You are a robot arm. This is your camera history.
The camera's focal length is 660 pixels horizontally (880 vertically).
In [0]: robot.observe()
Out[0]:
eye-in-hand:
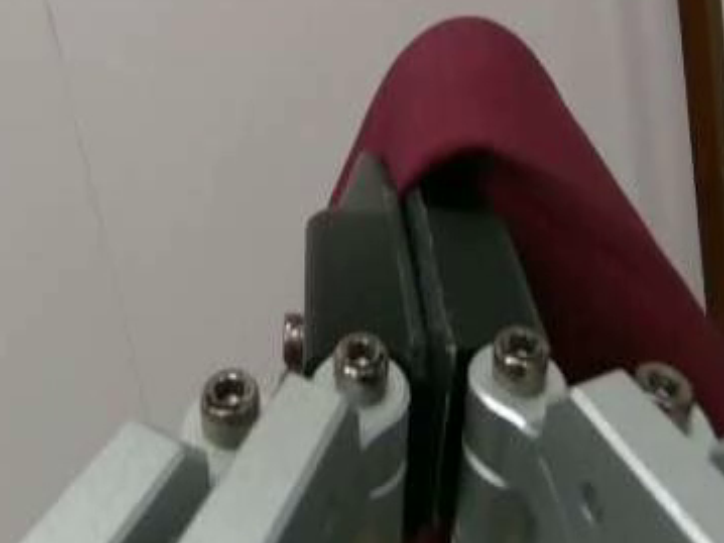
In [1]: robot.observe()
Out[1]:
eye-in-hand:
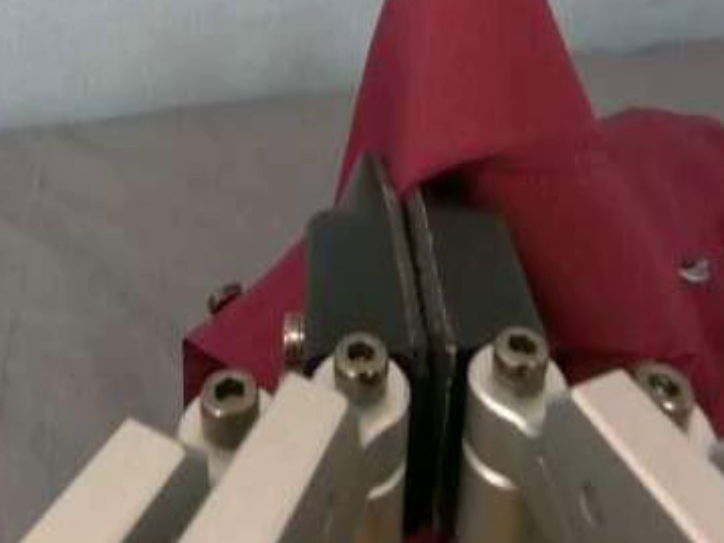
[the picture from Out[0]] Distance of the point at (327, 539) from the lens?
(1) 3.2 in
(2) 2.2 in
(1)
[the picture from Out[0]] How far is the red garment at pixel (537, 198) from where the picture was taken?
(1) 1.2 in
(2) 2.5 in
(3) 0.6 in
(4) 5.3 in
(4)
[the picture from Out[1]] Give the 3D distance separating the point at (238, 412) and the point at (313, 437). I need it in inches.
0.6 in
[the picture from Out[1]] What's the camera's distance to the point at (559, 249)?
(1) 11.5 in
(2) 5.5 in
(2)
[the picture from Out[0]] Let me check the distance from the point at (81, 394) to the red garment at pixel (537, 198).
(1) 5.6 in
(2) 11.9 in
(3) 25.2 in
(3)
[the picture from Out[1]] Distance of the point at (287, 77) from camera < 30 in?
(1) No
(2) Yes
(2)
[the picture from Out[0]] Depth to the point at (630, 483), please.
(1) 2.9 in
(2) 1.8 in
(1)
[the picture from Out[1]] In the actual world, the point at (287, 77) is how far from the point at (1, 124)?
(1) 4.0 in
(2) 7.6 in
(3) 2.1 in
(2)
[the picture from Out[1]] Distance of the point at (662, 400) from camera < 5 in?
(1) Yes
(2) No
(1)
